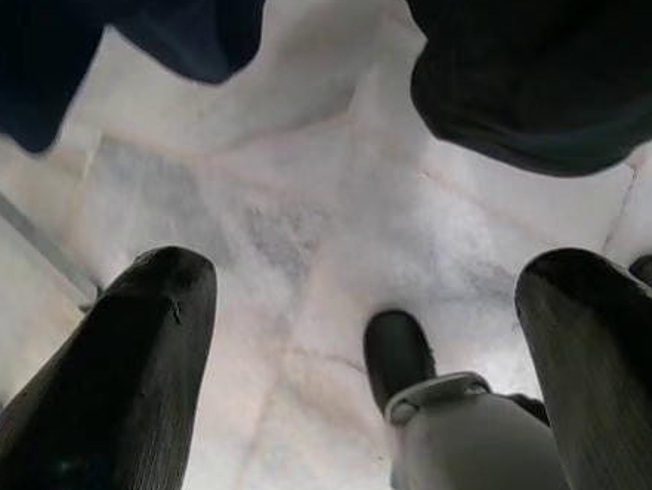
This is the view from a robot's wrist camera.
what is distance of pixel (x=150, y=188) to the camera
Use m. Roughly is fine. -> Depth: 0.64 m.
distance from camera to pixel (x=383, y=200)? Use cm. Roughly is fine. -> Somewhere near 63 cm.
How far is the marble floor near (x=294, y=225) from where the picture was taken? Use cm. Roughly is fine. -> Roughly 64 cm from the viewpoint.
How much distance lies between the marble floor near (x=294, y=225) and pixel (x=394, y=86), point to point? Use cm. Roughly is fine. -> Estimated: 18 cm.
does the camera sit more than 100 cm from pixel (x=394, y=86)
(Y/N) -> N
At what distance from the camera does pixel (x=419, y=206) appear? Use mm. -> Somewhere near 629 mm.
